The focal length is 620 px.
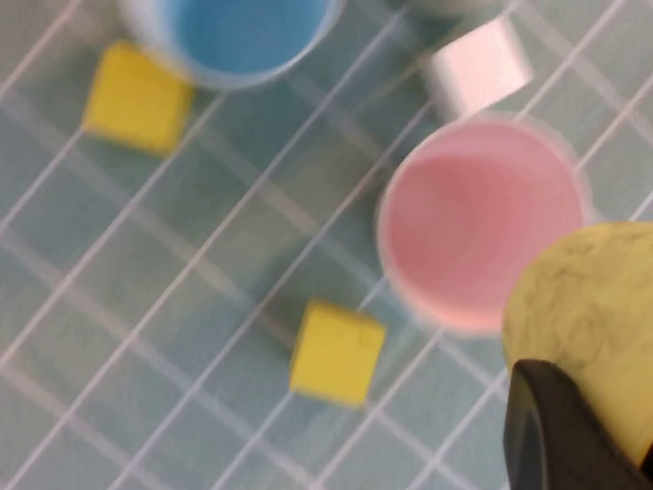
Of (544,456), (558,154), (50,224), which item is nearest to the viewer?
(544,456)

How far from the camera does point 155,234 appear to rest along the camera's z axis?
0.311 m

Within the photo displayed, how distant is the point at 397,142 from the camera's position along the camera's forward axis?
319 millimetres

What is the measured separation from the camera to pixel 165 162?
31.1 cm

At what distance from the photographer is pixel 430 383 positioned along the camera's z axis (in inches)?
12.72

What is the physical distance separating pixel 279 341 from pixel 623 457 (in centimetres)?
24.4

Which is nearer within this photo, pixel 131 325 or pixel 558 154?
pixel 558 154

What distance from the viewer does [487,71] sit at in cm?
29.1

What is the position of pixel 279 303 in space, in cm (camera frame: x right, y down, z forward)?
(-2.5, 2.7, 31.6)

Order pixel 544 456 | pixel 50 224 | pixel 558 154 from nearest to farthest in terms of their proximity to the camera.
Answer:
pixel 544 456, pixel 558 154, pixel 50 224

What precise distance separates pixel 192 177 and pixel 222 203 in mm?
20

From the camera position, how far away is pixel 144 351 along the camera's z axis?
31.2 centimetres

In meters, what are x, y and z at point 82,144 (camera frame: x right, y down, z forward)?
(-0.121, -0.053, 0.308)

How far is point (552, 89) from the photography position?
323 mm

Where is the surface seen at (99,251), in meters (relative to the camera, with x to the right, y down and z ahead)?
(-0.114, 0.000, 0.310)

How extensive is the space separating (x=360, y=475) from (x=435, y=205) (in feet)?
0.472

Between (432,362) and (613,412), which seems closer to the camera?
(613,412)

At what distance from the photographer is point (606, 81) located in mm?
325

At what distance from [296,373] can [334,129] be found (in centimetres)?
12.4

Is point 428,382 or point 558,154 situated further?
point 428,382

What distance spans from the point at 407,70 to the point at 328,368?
15.5 centimetres

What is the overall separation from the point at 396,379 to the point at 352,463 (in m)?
0.049

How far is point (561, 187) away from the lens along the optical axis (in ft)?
0.867
